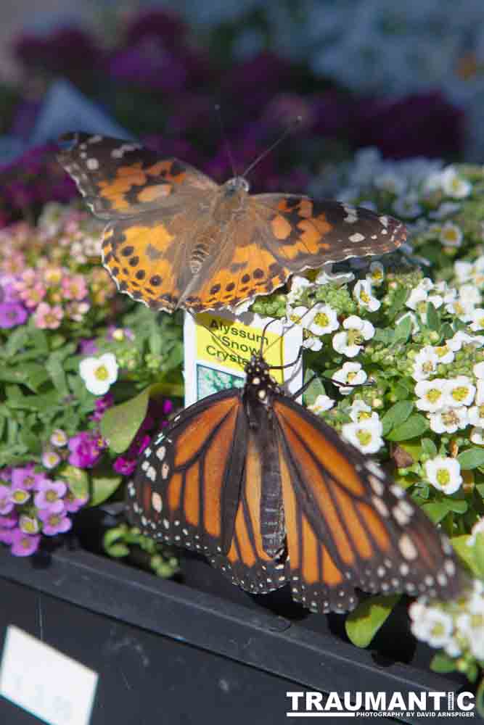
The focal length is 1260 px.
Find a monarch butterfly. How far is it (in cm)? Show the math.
Pixel: (284, 501)
Endpoints: (150, 443), (458, 582)
Apparent size = sqrt((458 - 150)^2 + (582 - 443)^2) = 338 px
True size ≈ 6.7 cm
Depth = focal length * true size / apparent size = 1260 * 6.7 / 338 = 25.0 cm
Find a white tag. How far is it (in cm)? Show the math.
Pixel: (234, 351)
Endpoints: (185, 357), (300, 346)
Apparent size = sqrt((300 - 185)^2 + (357 - 346)^2) = 116 px
True size ≈ 2.5 cm
Depth = focal length * true size / apparent size = 1260 * 2.5 / 116 = 27.2 cm
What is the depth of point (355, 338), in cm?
26.5
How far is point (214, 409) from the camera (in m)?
0.258
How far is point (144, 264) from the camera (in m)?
0.285
